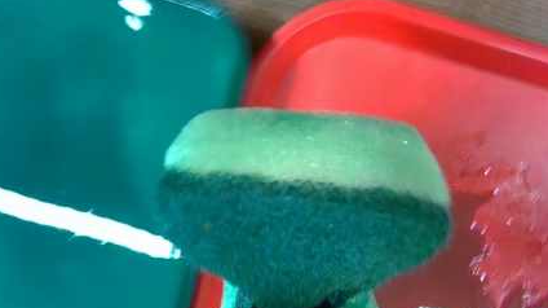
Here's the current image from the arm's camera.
Pick the nearer of point <334, 146> and point <105, 121>. point <334, 146>
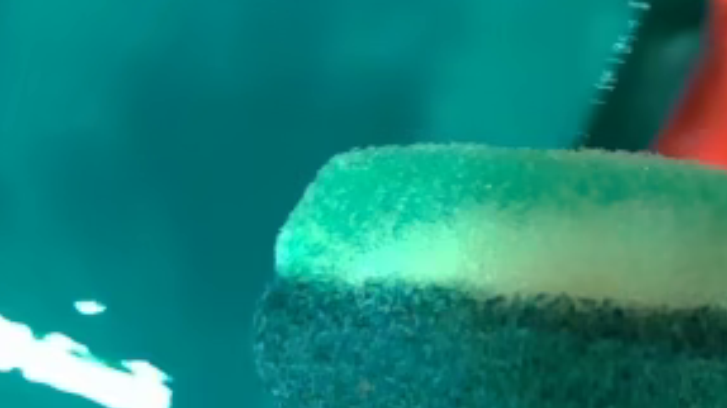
Pick the nearer of the green tray at pixel <107, 239> and the green sponge at pixel <550, 353>. green sponge
